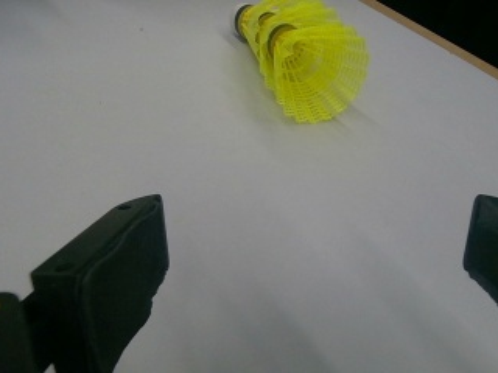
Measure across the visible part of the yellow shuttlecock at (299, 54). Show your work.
True span ≈ 6.2 cm
Edge pixels: (263, 75), (348, 26)
Apparent span = √((348 − 263)² + (75 − 26)²) = 98 px
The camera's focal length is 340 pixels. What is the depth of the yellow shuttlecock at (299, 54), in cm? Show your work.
Distance = focal length × true span / apparent span = 340 × 6.2 / 98 = 21.5 cm
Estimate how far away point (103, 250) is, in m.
0.065
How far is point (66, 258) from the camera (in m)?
0.062
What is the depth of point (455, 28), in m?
1.423
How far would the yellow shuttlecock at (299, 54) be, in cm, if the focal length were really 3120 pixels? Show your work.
Distance = focal length × true span / apparent span = 3120 × 6.2 / 98 = 197.4 cm
